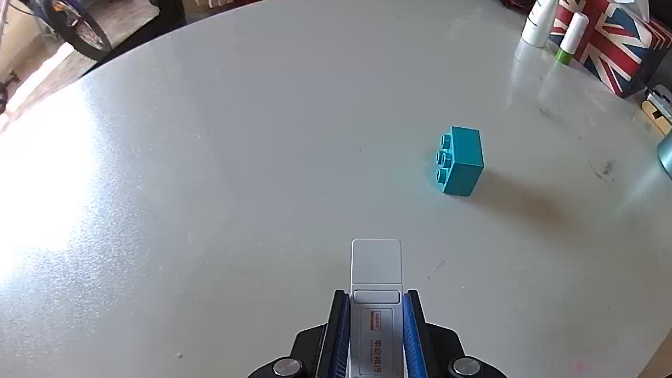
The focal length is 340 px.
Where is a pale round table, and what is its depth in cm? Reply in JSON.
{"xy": [197, 189], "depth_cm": 20.7}
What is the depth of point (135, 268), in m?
0.175
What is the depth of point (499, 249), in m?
0.199
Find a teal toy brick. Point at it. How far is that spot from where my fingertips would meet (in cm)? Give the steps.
Where the fingertips would meet: pixel (375, 308), depth ≈ 13.1 cm
Teal toy brick: pixel (460, 162), depth ≈ 19.0 cm
Forward = object depth − fingertip depth = 19.0 − 13.1 = 5.9 cm
Right of the fingertips ≈ 4.9 cm
Down from the fingertips ≈ -6.9 cm
Total distance = √(forward² + right² + down²) = √(5.9² + 4.9² + (-6.9)²) = 10.3 cm
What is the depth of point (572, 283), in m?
0.189
